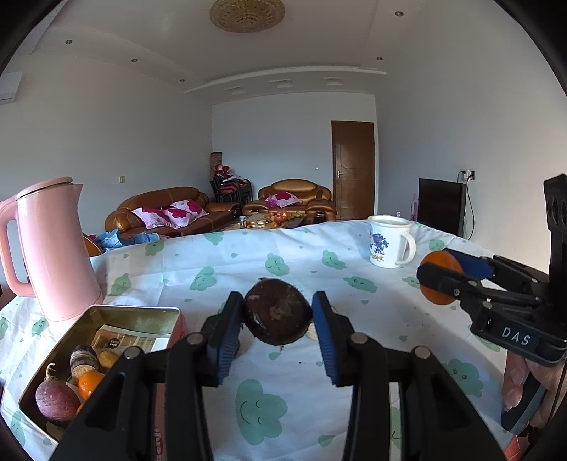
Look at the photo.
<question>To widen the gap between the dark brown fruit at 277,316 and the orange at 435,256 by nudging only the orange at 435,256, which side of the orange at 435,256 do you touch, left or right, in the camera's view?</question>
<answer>left</answer>
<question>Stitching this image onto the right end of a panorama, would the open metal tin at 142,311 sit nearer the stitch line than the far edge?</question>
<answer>yes</answer>
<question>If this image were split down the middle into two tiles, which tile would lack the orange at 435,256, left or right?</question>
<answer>left</answer>
